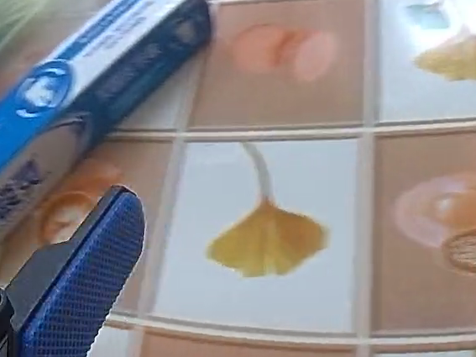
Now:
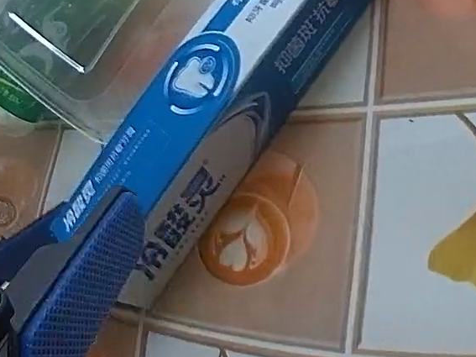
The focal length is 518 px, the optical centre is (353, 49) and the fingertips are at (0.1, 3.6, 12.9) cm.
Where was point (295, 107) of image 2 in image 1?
[117, 127]
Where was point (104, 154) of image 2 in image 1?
out of view
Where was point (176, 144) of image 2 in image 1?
[16, 138]
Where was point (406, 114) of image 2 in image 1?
[205, 140]
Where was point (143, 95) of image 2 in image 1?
[3, 99]
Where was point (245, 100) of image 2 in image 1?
[71, 115]
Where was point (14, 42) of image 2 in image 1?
out of view
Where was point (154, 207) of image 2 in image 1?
out of view
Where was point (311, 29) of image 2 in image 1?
[133, 72]
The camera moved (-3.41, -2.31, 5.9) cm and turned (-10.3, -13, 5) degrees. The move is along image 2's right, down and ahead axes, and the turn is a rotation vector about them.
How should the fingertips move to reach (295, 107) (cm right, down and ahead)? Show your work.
Match in image 1: (117, 127)
Lens distortion: too large to triangulate
Estimated depth ≈ 22.4 cm
Right of the camera = (x - centre x) * depth / focal length = (295 - 353) * 22.4 / 518 = -2.5 cm
Down from the camera = (y - centre y) * depth / focal length = (107 - 49) * 22.4 / 518 = 2.5 cm
Offset = (right, down, depth) - fingertips = (-2.5, 2.5, 22.4) - (0.1, 3.6, 12.9) = (-2.6, -1.1, 9.5) cm
Between the fingers? no
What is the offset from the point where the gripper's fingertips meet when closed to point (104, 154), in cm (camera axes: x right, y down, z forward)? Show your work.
Match in image 1: out of view, so can't triangulate
Estimated depth ≈ 20.2 cm
Right of the camera ≈ -10.8 cm
Down from the camera ≈ 4.5 cm
Offset = (right, down, depth) - fingertips = (-10.8, 4.5, 20.2) - (0.1, 3.6, 12.9) = (-10.9, 0.9, 7.3) cm
Between the fingers? no
